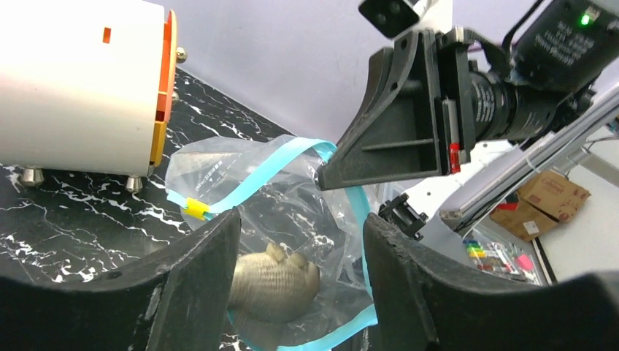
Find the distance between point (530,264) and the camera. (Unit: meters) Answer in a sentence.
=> In camera coordinates, point (530,264) has a depth of 0.842 m.
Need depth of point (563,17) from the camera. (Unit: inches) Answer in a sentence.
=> In camera coordinates, point (563,17) has a depth of 7.8 in.
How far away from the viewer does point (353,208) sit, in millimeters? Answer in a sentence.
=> Point (353,208) is at a depth of 221 mm.
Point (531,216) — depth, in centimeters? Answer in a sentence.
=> The range from the camera to point (531,216) is 250.8 cm.
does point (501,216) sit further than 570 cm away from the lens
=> no
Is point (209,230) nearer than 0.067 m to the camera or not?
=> no
